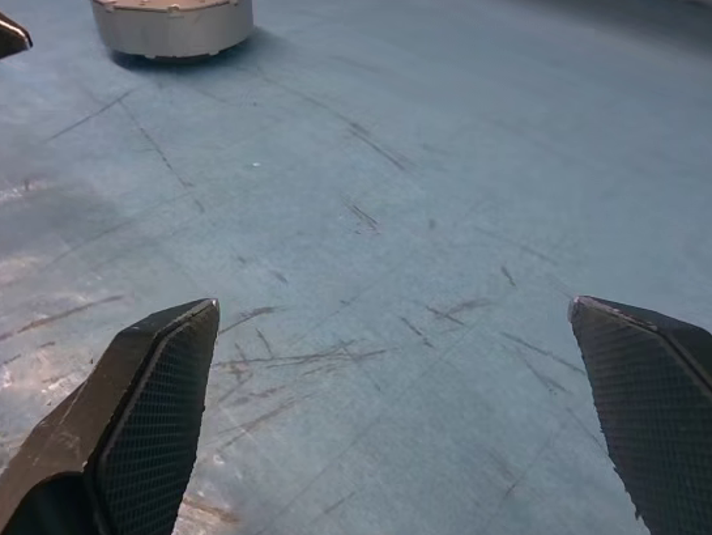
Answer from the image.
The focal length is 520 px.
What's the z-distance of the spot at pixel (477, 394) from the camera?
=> About 15.2cm from the camera.
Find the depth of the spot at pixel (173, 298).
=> I'd estimate 17.2cm.
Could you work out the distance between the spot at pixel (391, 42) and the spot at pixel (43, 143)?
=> It comes to 22.3cm.
